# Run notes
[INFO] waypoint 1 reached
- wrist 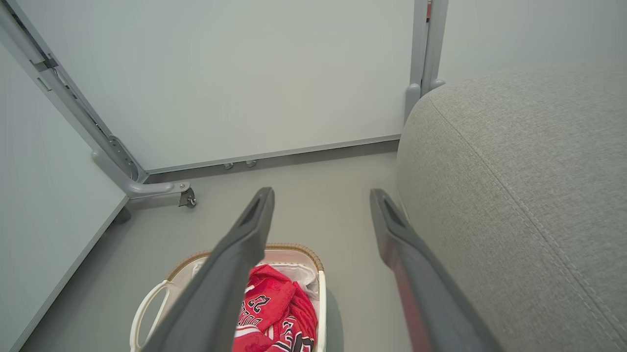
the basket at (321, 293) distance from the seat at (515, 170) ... 30.0 cm
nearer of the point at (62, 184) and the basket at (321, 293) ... the basket at (321, 293)
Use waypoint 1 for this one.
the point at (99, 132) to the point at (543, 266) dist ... 112.4 cm
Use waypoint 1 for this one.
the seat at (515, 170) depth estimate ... 24.5 cm
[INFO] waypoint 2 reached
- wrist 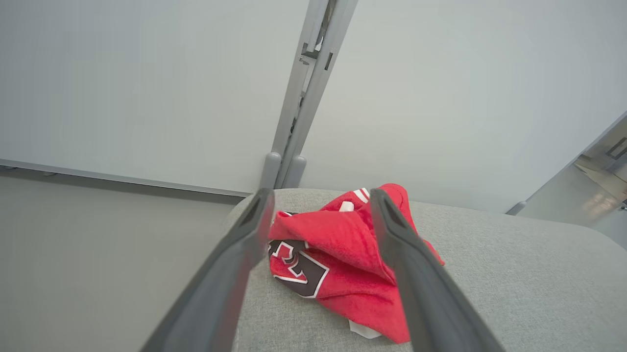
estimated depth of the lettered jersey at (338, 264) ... 22.7 cm
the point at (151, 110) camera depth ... 53.1 cm
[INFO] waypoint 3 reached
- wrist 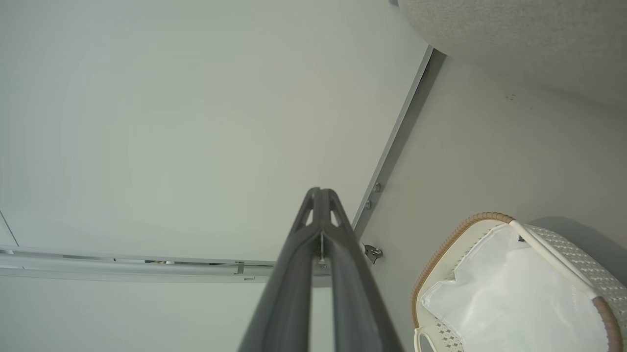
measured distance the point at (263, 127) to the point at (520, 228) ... 65.6 cm
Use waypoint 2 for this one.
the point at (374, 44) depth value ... 50.5 cm
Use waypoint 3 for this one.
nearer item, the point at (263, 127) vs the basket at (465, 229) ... the basket at (465, 229)
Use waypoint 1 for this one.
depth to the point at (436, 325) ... 5.6 cm
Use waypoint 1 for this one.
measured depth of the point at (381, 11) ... 58.2 cm
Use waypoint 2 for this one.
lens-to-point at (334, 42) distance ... 49.9 cm
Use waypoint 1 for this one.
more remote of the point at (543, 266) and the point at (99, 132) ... the point at (99, 132)
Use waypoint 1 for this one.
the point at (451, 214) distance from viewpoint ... 30.3 cm
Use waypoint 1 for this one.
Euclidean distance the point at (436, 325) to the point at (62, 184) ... 91.1 cm
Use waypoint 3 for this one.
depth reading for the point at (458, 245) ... 43.7 cm
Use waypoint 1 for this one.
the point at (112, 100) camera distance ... 73.0 cm
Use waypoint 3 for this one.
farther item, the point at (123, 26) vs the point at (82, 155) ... the point at (82, 155)
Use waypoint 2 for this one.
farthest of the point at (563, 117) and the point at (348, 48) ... the point at (563, 117)
